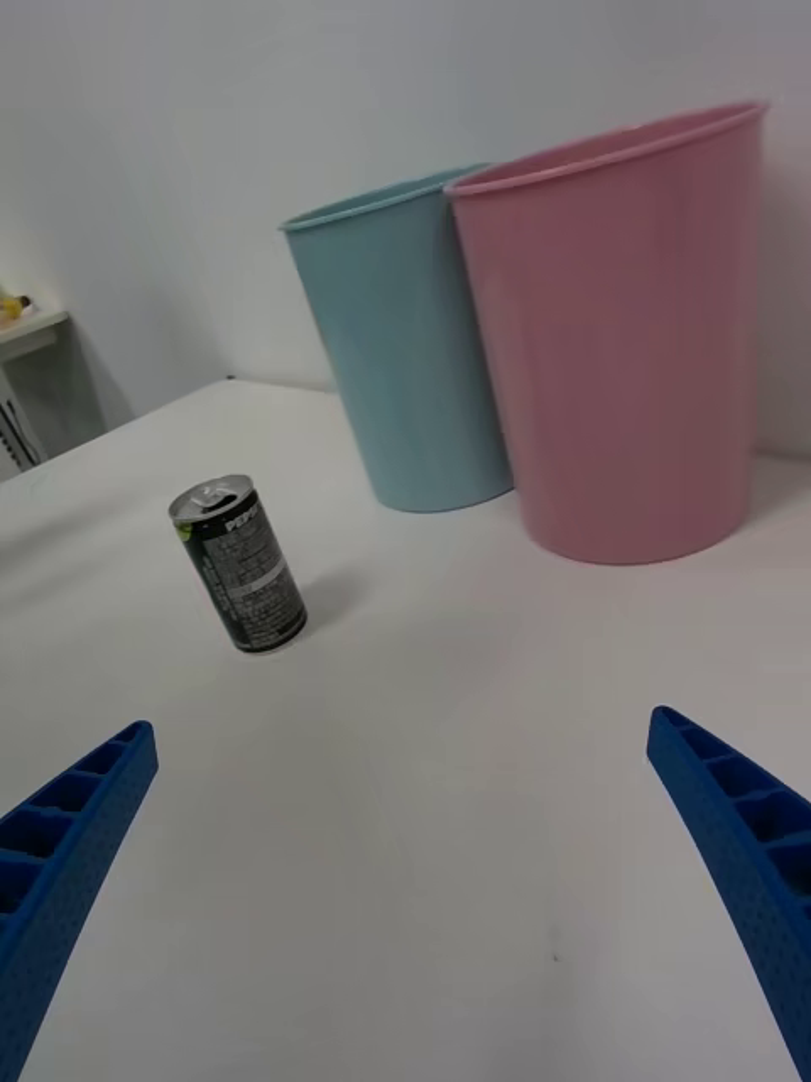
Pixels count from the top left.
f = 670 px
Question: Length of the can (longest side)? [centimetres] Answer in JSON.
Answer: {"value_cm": 11.2}

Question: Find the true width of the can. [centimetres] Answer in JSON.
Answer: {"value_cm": 4.9}

